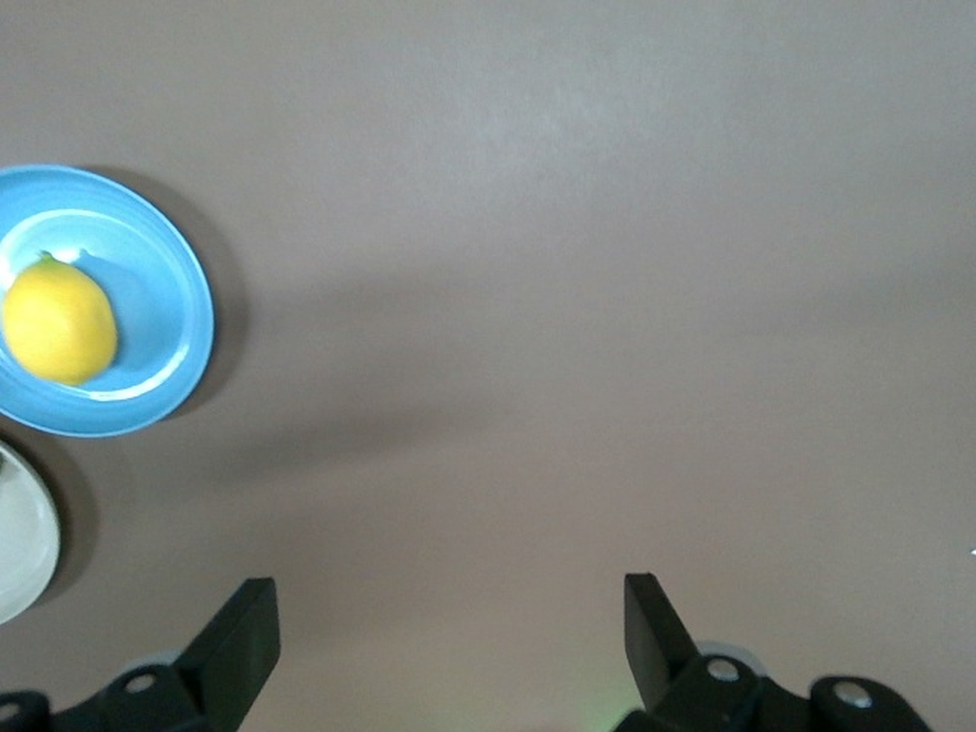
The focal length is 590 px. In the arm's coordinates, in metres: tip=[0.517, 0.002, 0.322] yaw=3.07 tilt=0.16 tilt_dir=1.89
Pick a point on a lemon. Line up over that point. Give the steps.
Lemon: pixel (58, 321)
Where the gripper would land: (448, 337)
Error right in the picture ≈ -0.259 m
Error up in the picture ≈ 0.033 m
Picture right, in the arm's axes = (cos(yaw), sin(yaw)) = (cos(3.07), sin(3.07)) = (-0.997, 0.072)
Picture up, in the arm's axes = (-sin(yaw), cos(yaw)) = (-0.072, -0.997)
Move = error right × picture right + error up × picture up = -0.259 × (-0.997, 0.072) + 0.033 × (-0.072, -0.997) = (0.256, -0.052) m
Target = tip + move = (0.517, 0.002) + (0.256, -0.052) = (0.773, -0.050) m
Length of the move = √(0.256² + (-0.052)²) = 0.261 m
Lined up to begin with (within 0.02 m)? 0.261 ≥ 0.02, so no
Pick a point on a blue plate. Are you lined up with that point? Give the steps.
Blue plate: pixel (77, 214)
Where the gripper would land: (448, 337)
Error right in the picture ≈ -0.265 m
Error up in the picture ≈ 0.100 m
Picture right, in the arm's axes = (cos(yaw), sin(yaw)) = (cos(3.07), sin(3.07)) = (-0.997, 0.072)
Picture up, in the arm's axes = (-sin(yaw), cos(yaw)) = (-0.072, -0.997)
Move = error right × picture right + error up × picture up = -0.265 × (-0.997, 0.072) + 0.100 × (-0.072, -0.997) = (0.257, -0.119) m
Target = tip + move = (0.517, 0.002) + (0.257, -0.119) = (0.774, -0.117) m
Length of the move = √(0.257² + (-0.119)²) = 0.283 m
Lined up (within 0.02 m)? 0.283 ≥ 0.02, so no
